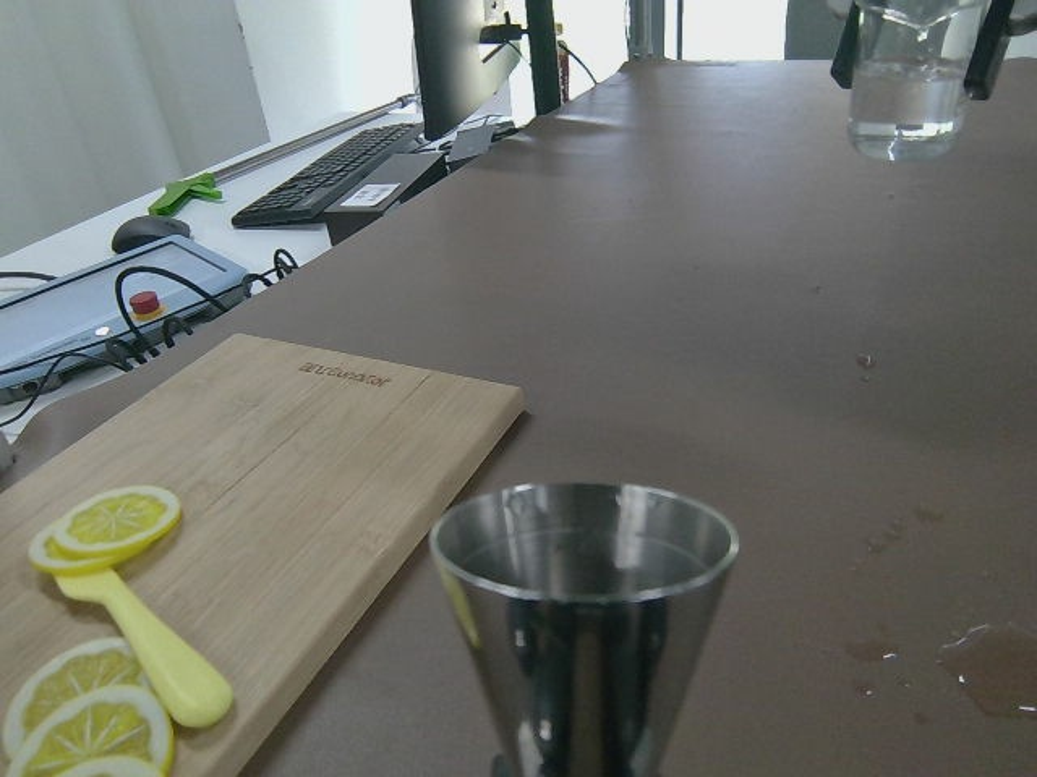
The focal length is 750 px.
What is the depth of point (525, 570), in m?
0.15
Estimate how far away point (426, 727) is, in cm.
29.6
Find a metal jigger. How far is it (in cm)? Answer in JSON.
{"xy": [559, 648], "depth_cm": 11.1}
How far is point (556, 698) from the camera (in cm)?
11.6
